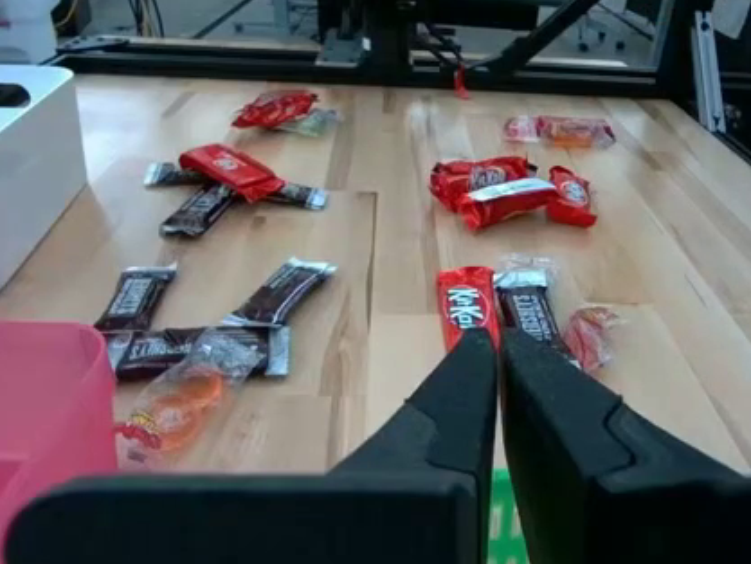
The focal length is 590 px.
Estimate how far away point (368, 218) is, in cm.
42.9
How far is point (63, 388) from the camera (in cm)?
22.3
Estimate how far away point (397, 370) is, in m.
0.299
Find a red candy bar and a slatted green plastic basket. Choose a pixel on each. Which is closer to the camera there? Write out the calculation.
Red candy bar: at (469, 310), depth ≈ 32.3 cm
Slatted green plastic basket: at (505, 534), depth ≈ 22.5 cm
Comparison: 22.5 < 32.3
Closer to the camera: slatted green plastic basket
